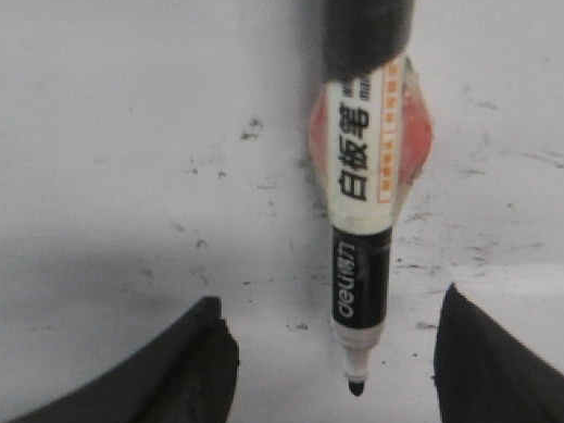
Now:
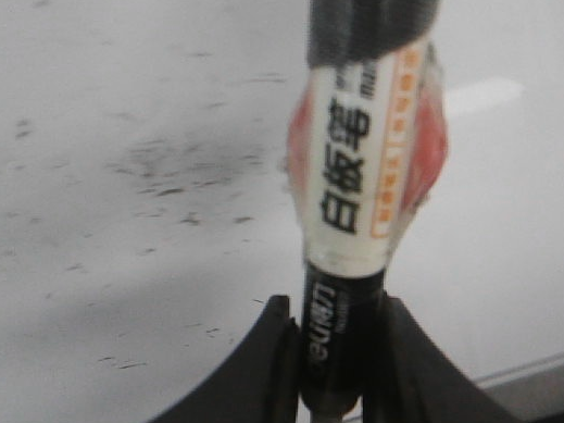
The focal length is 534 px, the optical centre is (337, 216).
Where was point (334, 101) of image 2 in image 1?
moved
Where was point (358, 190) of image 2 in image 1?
moved
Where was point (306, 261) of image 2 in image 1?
moved
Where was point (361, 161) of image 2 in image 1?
moved
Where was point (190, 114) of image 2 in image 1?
[448, 175]
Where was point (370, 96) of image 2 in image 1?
moved
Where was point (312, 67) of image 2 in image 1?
moved
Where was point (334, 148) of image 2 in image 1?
moved
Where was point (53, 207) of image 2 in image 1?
[231, 233]
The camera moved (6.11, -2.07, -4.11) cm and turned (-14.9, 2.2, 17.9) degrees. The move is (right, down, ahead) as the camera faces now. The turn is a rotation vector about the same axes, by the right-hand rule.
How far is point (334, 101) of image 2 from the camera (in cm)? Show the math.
In image 1: it moved, so can't triangulate
Depth ≈ 7.7 cm
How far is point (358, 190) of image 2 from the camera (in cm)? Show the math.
In image 1: it moved, so can't triangulate
Depth ≈ 8.2 cm
